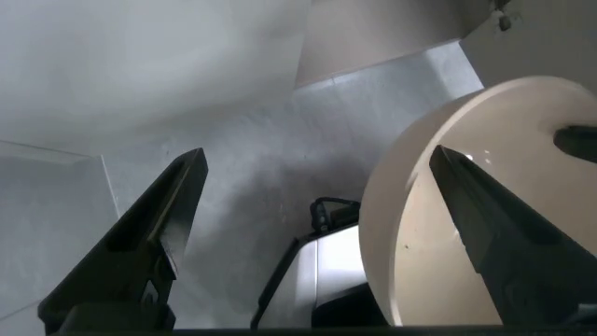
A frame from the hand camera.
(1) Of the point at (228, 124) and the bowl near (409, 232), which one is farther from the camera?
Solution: the point at (228, 124)
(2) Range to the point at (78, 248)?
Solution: 50 centimetres
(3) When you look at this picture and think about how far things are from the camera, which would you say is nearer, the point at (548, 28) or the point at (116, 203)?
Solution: the point at (548, 28)
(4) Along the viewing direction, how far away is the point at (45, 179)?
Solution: 47 centimetres
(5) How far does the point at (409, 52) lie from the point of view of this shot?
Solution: 59 centimetres
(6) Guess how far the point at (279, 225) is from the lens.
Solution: 69 centimetres
